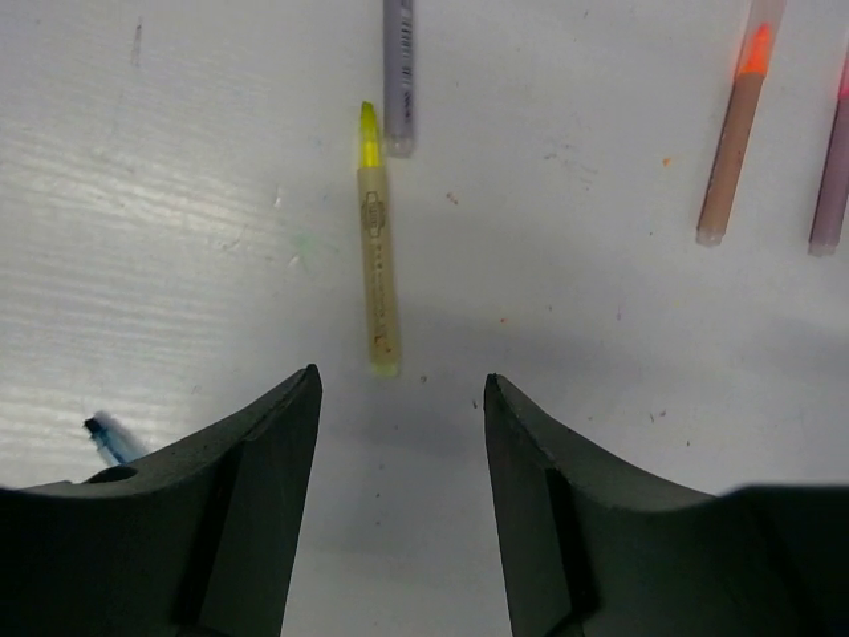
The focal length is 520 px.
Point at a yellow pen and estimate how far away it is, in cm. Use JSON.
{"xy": [378, 271], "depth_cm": 20.3}
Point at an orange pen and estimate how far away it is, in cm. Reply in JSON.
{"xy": [764, 19], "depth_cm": 24.7}
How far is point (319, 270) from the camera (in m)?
0.203
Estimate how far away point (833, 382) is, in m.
0.281
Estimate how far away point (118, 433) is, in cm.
18.8
